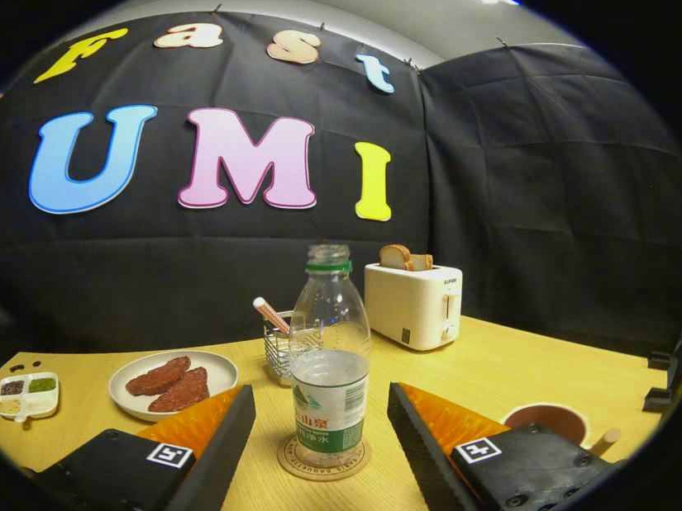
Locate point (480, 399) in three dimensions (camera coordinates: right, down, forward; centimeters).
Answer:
(20.0, 22.2, 28.9)

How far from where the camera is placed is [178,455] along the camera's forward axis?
5.1 centimetres

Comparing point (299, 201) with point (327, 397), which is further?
point (299, 201)

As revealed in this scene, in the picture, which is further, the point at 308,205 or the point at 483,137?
the point at 483,137

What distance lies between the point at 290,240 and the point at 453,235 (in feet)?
2.416

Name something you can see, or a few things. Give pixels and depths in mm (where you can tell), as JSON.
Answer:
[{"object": "brown cup", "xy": [548, 421]}, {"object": "clear plastic bottle", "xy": [329, 359]}, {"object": "wire holder", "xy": [281, 347]}, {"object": "wooden table", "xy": [531, 359], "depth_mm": 390}, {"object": "white toaster", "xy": [413, 304], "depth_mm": 472}, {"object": "small sectioned dish", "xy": [27, 395]}]

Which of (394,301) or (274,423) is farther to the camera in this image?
(394,301)

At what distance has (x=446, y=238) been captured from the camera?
43.39 inches

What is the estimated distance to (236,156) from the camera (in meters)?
0.570

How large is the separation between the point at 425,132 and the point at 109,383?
144.3 centimetres

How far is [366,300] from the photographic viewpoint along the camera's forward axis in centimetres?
60.1

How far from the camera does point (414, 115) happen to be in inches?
42.71

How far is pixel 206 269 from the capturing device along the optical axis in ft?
1.732

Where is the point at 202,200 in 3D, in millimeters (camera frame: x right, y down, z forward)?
(-295, -144, 525)

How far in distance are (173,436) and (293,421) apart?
0.229m

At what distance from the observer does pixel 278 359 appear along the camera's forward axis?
1.178 ft

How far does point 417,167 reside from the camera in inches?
41.74

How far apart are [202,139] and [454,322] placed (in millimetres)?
706
